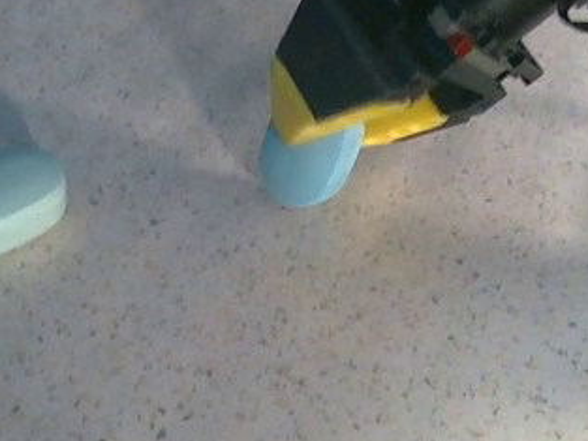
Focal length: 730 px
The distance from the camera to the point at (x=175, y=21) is 47.1 centimeters.
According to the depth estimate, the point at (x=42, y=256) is 32.1 centimeters from the camera.
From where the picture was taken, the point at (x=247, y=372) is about 28.8 centimeters away.
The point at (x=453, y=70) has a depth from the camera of 27.5 centimeters.
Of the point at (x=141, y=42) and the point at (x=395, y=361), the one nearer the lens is the point at (x=395, y=361).
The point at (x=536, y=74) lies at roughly 32.7 centimeters from the camera.
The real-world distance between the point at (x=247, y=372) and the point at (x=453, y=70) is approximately 14.1 centimeters.
